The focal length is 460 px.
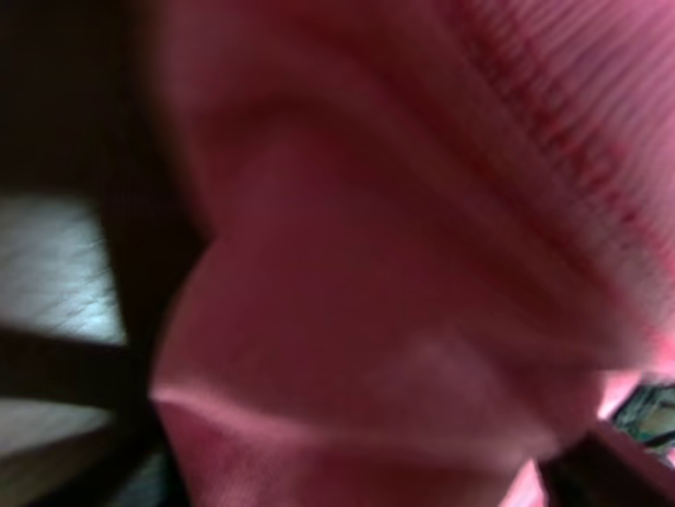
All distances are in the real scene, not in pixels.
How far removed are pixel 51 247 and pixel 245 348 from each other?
3.1cm

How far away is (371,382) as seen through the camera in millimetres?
74

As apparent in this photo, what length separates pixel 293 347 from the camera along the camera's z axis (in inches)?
2.94

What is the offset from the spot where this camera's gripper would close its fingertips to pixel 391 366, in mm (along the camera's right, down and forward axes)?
(2, -15, -21)

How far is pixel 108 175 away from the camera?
0.214 feet

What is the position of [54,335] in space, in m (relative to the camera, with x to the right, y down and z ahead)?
(-0.042, 0.012, 0.071)

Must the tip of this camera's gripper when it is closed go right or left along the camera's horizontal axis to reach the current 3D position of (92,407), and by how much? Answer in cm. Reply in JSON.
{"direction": "left", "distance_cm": 4.9}

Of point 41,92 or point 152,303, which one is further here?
point 152,303

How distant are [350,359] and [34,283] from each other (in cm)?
4.6

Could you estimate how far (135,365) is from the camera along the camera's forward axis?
0.082 meters

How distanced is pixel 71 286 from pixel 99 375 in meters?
0.018

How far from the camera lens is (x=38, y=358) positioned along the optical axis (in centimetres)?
7.1

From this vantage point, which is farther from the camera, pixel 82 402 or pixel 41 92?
pixel 82 402

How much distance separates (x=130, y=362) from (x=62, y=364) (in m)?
0.010

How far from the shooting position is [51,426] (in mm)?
78

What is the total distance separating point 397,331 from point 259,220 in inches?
1.16

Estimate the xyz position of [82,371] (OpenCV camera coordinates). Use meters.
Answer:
(-0.041, 0.019, 0.077)

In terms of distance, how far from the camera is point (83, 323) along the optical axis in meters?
0.073

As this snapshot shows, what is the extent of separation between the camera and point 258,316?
7.6 cm

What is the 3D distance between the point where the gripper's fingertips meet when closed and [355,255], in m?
0.039

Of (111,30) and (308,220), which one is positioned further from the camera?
(308,220)

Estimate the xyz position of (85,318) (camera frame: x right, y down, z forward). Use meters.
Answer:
(-0.038, 0.010, 0.073)

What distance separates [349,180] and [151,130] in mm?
31

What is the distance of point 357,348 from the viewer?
7.4 centimetres
